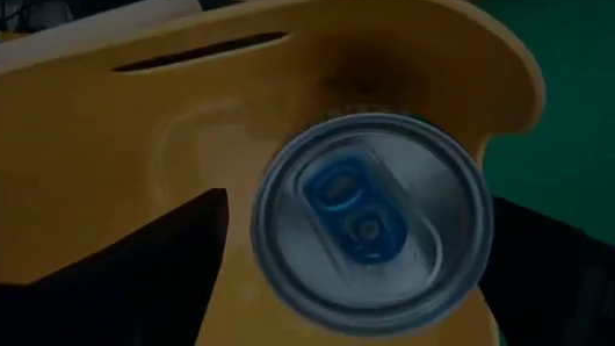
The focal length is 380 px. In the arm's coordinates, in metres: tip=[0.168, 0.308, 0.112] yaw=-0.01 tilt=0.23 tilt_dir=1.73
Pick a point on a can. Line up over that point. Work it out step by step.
Can: pixel (374, 214)
Going straight down, the gripper lands at: (337, 205)
Error right in the image ≈ 0.006 m
Error up in the image ≈ 0.008 m (measured parallel to the ground, though from here the point appears below the landing spot)
Image right, in the arm's axes = (cos(yaw), sin(yaw)) = (cos(-0.01), sin(-0.01)) = (1.000, -0.010)
Image up, in the arm's axes = (-sin(yaw), cos(yaw)) = (0.010, 1.000)
Move = error right * image right + error up * image up = 0.006 * (1.000, -0.010) + 0.008 * (0.010, 1.000) = (0.006, 0.008) m
Goal = tip + move = (0.168, 0.308) + (0.006, 0.008) = (0.174, 0.316) m
Distance to move = sqrt(0.006^2 + 0.008^2) = 0.010 m
Lined up before moving (within 0.02 m)? 0.010 < 0.02, so yes
